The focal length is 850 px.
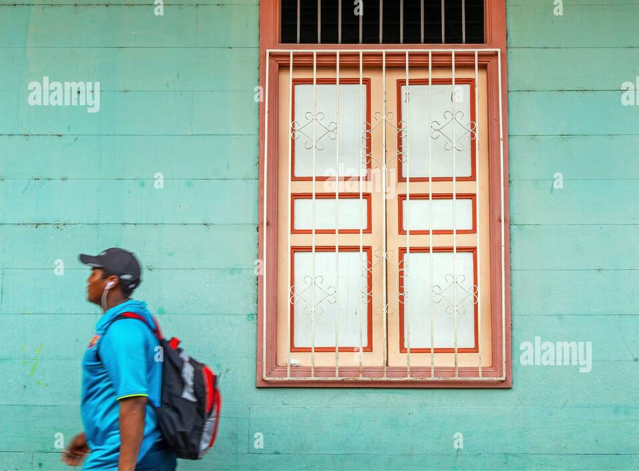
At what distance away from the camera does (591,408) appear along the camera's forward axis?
4786mm

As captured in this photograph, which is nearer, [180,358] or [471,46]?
[180,358]

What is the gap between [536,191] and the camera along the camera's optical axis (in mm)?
4891

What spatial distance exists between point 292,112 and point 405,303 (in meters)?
1.31

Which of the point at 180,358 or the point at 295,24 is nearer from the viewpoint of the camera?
the point at 180,358

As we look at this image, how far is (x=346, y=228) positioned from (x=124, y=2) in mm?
1876

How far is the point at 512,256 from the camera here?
4.87 metres

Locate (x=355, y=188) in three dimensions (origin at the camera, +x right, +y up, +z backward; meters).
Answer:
(0.21, 0.28, -5.03)

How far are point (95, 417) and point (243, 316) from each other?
144cm

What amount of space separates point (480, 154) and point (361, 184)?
0.72m

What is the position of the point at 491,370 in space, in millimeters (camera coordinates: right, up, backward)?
(981, -766, -4849)

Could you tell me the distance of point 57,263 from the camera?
16.4 ft

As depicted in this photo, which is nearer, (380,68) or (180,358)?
(180,358)

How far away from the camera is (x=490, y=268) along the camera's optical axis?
492cm

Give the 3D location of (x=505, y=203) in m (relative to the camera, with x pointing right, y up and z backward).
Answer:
(1.07, 0.18, -4.86)

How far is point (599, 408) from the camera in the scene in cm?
478

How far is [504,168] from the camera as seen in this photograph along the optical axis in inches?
192

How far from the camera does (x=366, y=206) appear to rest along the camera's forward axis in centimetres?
501

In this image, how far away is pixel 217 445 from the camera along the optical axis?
15.9 feet

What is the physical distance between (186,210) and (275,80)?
92 cm

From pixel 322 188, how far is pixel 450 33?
3.96ft
